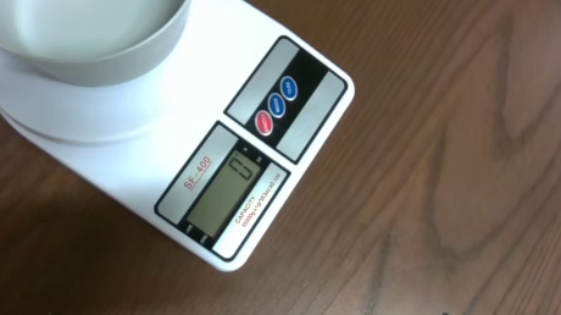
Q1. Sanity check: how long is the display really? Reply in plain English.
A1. It comes to about 2.0 inches.

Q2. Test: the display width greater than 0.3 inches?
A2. yes

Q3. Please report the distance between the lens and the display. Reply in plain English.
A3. It's about 9.5 inches away.

